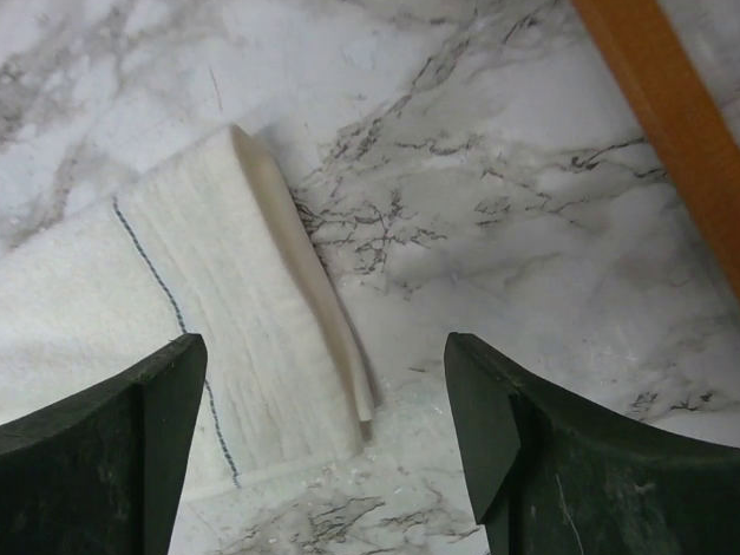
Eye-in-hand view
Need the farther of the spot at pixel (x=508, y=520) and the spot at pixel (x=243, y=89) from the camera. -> the spot at pixel (x=243, y=89)
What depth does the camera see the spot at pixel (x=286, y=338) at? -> 22.9 centimetres
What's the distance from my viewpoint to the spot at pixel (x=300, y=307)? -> 22.5 centimetres
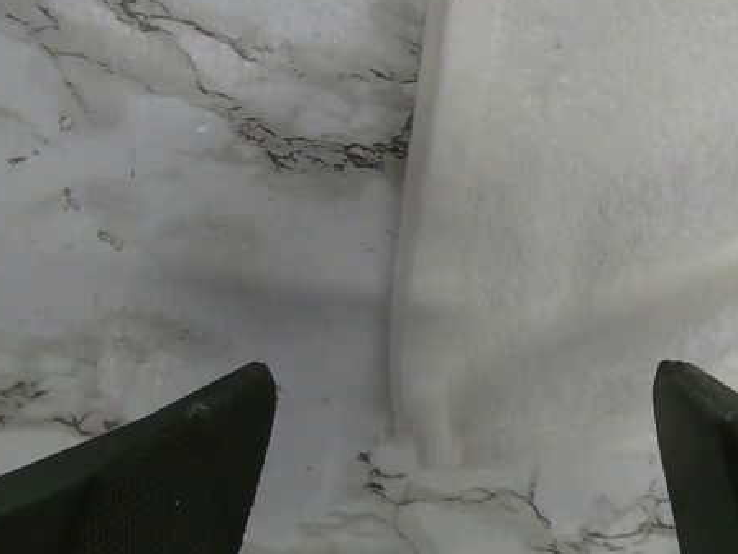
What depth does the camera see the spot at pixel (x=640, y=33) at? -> 18.6 centimetres
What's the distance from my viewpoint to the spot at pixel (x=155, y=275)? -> 18.9 centimetres
